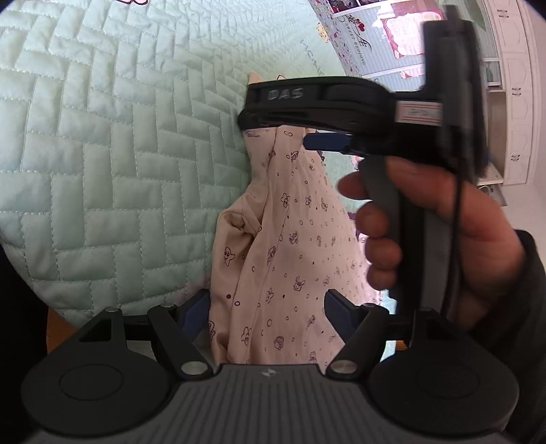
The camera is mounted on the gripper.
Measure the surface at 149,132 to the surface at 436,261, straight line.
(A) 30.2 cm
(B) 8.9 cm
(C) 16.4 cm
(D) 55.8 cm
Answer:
C
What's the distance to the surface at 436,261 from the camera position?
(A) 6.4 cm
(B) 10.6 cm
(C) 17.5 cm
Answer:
B
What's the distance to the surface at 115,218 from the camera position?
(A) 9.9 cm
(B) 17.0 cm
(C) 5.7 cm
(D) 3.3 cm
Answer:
A
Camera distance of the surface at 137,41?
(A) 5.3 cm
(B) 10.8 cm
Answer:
B
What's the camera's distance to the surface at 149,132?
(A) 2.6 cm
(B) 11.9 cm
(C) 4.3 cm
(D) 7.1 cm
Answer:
B
